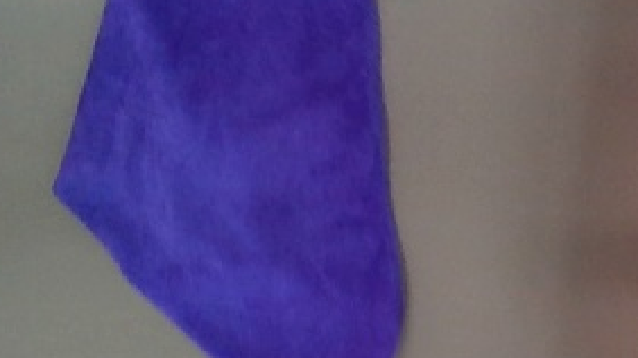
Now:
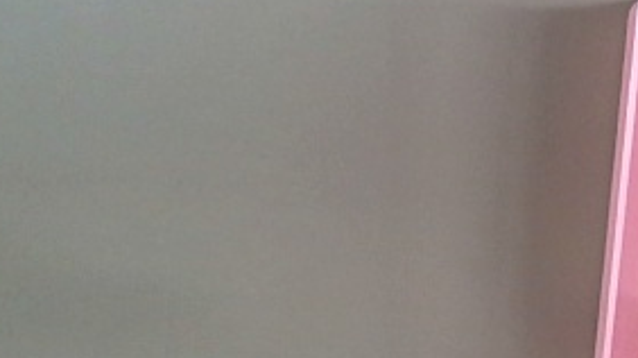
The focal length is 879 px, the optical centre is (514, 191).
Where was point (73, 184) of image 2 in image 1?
[17, 149]
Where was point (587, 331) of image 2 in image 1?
out of view
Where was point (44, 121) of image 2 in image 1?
out of view
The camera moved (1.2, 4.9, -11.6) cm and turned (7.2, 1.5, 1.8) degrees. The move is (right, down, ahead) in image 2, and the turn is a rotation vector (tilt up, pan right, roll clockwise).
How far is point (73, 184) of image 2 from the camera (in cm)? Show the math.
In image 1: (17, 149)
Lens distortion: small
With the camera's turn undone = (17, 149) rotated by (-7.2, -1.5, -1.8) degrees = (-15, 276)
Parallax in y = 276 - 184 = 92 px
Pixels from centre = 276 - 191 = 85 px
Depth = (focal length * move down - pixels from centre * move ahead) / parallax = (879 * 4.9 - 85 * (-11.6)) / 92 = (4307.1 - (-986)) / 92 = 5293.1 / 92 = 57.5 cm
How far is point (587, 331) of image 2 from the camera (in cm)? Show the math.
In image 1: out of view, so can't triangulate
Depth ~ 60.0 cm
